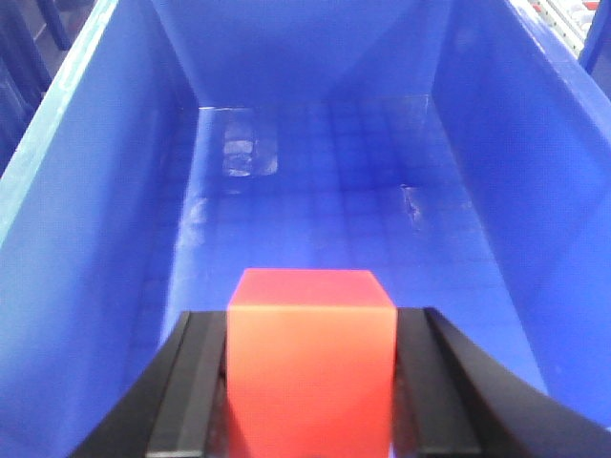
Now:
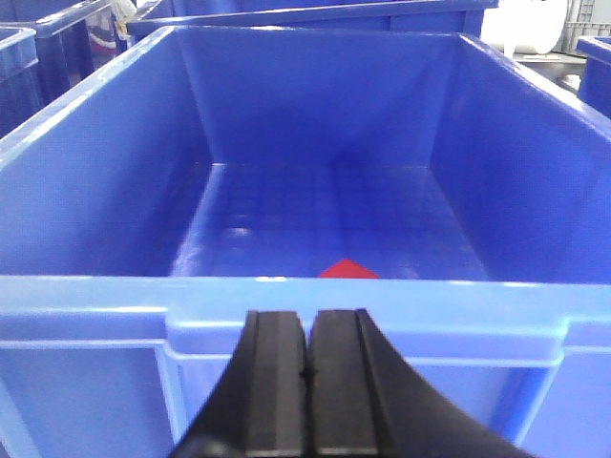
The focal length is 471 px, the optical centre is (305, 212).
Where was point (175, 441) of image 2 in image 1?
out of view
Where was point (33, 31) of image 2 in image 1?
out of view
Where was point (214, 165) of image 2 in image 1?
[201, 110]
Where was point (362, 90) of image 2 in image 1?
[356, 18]
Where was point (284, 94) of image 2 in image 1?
[268, 30]
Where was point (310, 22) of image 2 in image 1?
out of view
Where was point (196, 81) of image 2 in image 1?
[168, 23]
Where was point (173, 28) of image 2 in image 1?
out of view
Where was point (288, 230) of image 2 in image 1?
[286, 194]
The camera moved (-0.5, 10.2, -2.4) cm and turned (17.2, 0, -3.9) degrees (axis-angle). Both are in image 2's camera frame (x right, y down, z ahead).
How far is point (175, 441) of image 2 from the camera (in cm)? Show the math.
Match in image 1: out of view, so can't triangulate
Depth ≈ 20.4 cm
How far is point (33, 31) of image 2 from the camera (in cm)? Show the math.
Match in image 1: out of view, so can't triangulate
Depth ≈ 48.1 cm
